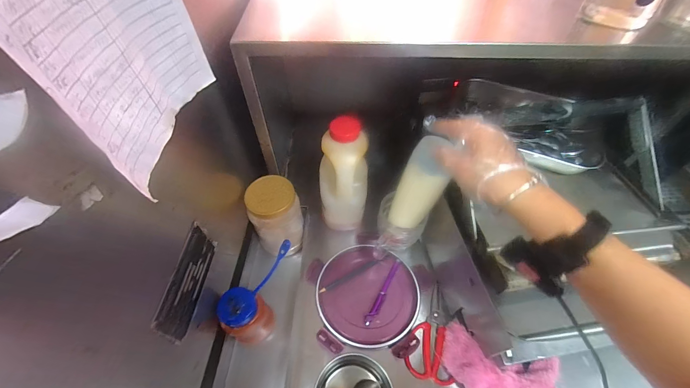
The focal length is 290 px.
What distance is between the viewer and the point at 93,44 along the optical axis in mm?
205

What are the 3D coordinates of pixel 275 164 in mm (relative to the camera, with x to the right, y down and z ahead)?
(-143, -61, 598)

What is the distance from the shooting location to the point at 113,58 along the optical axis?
8.82 inches

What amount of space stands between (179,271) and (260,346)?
0.305 meters

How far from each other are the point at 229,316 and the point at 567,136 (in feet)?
2.379

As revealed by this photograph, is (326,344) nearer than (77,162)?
No

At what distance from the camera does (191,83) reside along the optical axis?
325mm

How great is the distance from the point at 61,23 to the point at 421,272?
2.053ft

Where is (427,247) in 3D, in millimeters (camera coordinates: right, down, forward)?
(177, 114, 627)

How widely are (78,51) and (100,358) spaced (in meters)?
0.240

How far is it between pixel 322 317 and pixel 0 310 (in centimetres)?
45.1

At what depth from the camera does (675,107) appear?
51.6cm

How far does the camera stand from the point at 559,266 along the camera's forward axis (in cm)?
29.6

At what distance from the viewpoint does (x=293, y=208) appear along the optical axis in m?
0.556

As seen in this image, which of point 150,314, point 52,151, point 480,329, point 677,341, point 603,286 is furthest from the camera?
point 480,329

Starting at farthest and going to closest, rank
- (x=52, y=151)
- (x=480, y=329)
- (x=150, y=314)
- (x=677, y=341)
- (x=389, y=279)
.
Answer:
1. (x=389, y=279)
2. (x=480, y=329)
3. (x=150, y=314)
4. (x=677, y=341)
5. (x=52, y=151)

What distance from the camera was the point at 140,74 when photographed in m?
0.254

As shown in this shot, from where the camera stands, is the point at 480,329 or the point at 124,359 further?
the point at 480,329

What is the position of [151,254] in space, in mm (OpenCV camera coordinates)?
(-205, 64, 308)

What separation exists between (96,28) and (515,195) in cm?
39.9

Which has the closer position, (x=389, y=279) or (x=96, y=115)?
(x=96, y=115)

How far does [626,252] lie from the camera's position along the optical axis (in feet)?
0.872

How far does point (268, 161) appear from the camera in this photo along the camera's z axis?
587 mm
